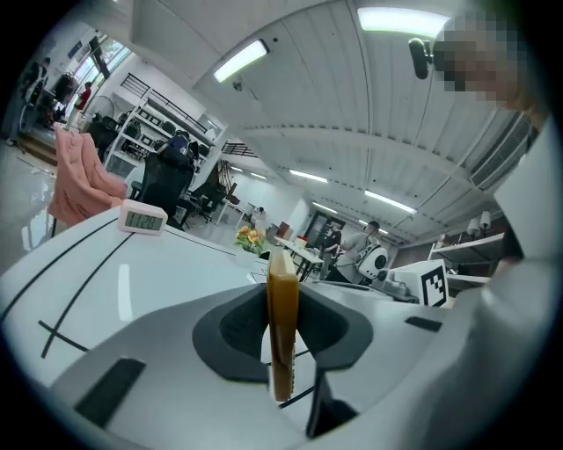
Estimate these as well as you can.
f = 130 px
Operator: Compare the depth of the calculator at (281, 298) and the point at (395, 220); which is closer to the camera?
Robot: The calculator at (281, 298)
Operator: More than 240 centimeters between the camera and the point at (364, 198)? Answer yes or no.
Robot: Yes
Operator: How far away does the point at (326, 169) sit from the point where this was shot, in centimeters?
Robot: 347.6 centimeters
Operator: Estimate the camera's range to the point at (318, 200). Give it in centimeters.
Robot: 498.8 centimeters
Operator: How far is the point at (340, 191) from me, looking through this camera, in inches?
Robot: 160.6 inches
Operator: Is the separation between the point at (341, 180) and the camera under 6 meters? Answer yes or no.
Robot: Yes
